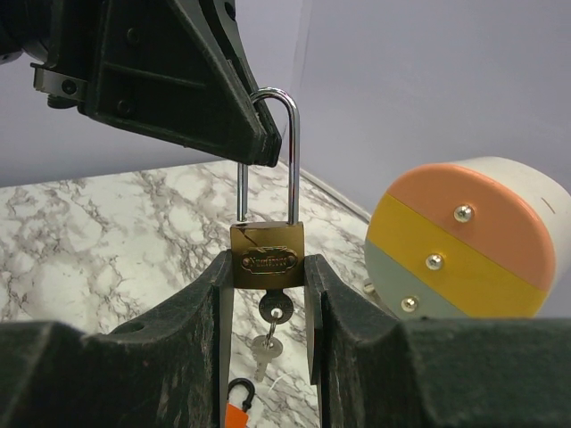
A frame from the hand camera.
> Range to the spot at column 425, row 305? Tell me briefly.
Around 47.2 cm.
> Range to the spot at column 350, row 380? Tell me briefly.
Around 6.1 cm.
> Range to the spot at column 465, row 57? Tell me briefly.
Around 58.7 cm.
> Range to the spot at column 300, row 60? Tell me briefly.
Around 87.2 cm.
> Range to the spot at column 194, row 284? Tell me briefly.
Around 10.5 cm.
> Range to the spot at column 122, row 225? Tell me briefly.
Around 57.9 cm.
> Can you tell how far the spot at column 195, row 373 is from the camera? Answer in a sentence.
I'd estimate 8.1 cm.
